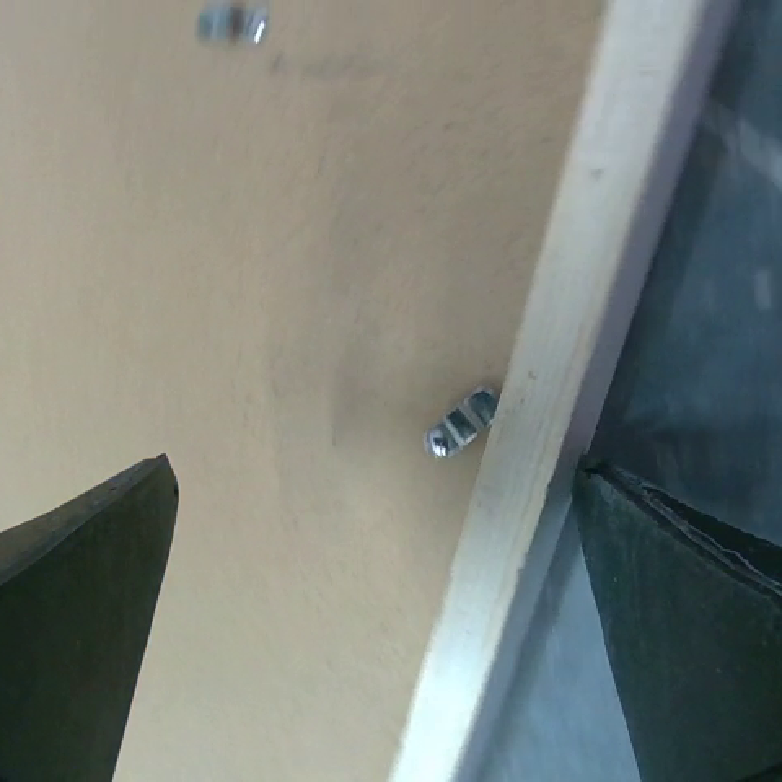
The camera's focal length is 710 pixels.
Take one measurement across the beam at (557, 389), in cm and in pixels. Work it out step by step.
Real size ≈ 2.0 cm
Endpoints: (508, 373), (601, 403)
Size in the image = sqrt((601 - 508)^2 + (403 - 373)^2) = 98 px
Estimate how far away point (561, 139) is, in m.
0.140
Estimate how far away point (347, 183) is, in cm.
17.1
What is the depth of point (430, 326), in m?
0.164
